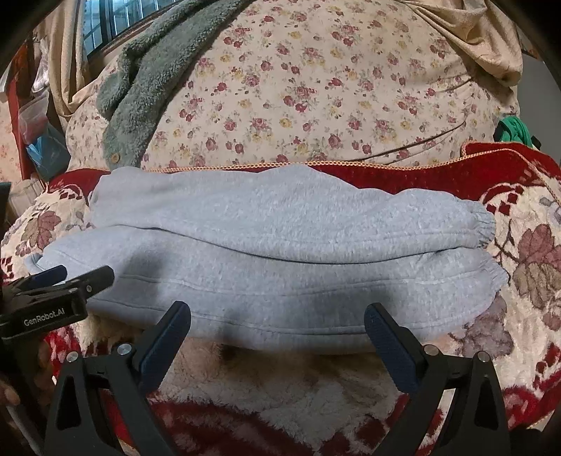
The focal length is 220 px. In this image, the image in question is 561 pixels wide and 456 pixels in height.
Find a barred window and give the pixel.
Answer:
(102, 17)

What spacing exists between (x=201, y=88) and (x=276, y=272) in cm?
47.7

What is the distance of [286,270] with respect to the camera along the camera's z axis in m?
0.204

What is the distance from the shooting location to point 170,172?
44.7 centimetres

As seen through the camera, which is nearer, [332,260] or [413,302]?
[413,302]

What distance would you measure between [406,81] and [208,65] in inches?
18.73

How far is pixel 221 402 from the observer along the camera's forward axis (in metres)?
0.134

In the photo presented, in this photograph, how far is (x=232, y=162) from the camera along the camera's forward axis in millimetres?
429

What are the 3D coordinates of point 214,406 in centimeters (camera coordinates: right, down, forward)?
(-5.1, 13.3, 13.2)

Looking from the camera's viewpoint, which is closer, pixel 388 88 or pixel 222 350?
pixel 222 350

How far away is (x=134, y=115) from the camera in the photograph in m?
0.378

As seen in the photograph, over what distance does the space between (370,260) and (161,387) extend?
0.221 m

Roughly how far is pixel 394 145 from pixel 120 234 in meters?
0.538

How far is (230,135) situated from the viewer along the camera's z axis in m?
0.411

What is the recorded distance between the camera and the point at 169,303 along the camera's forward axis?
0.183 m

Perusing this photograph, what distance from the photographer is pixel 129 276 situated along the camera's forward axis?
21.9 centimetres

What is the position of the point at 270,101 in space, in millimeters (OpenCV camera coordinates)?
(-15, -296, 385)

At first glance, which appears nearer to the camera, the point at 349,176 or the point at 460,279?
the point at 460,279
